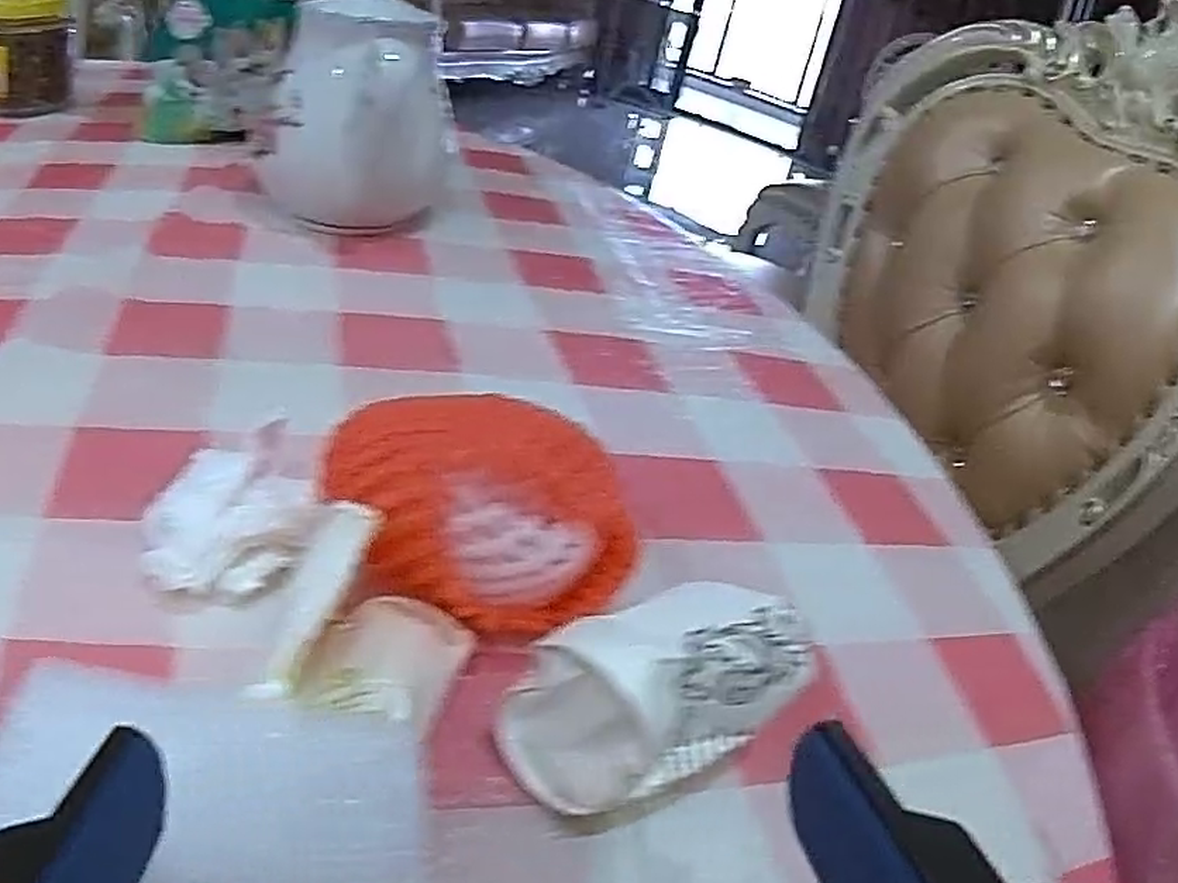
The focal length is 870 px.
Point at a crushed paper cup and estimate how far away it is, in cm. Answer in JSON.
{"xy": [667, 694], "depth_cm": 20.7}
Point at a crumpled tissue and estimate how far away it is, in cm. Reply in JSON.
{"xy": [216, 525], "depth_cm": 25.5}
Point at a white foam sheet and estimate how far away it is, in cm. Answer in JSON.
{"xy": [230, 849], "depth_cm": 13.0}
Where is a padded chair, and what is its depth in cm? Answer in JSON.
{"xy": [1061, 286], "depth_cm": 54.5}
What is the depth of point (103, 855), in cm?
8.7
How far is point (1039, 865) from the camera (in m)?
0.232
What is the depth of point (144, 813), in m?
0.100
